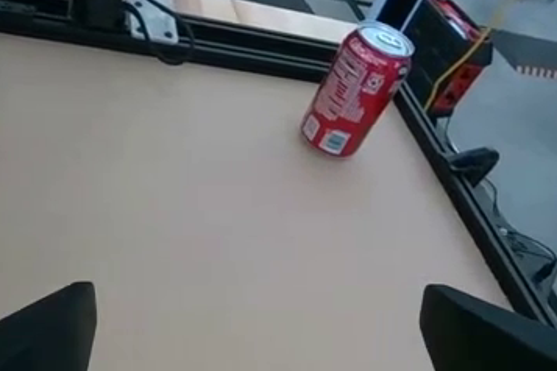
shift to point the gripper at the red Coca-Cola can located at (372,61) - Right: 12.8 centimeters, up: 3.4 centimeters
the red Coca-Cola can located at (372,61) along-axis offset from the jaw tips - 36.4 centimeters
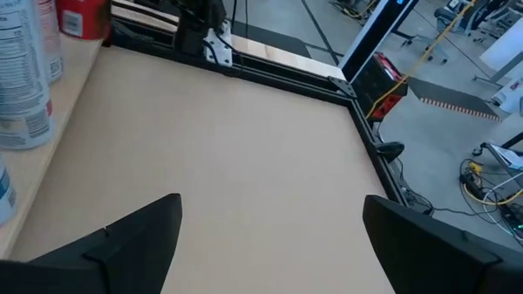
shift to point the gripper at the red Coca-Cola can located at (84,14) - Left: 19.0 centimeters, up: 9.9 centimeters
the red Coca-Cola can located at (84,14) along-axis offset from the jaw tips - 24.7 centimeters
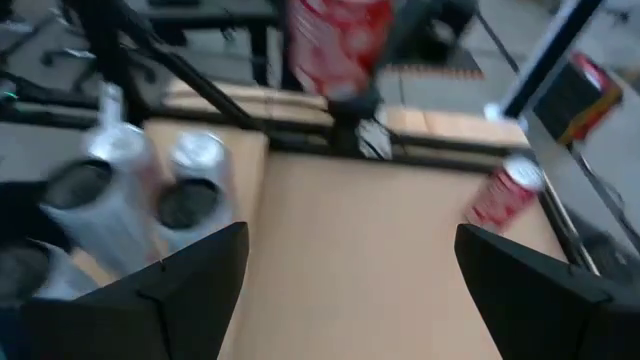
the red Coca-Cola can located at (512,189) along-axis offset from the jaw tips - 31.7 centimeters
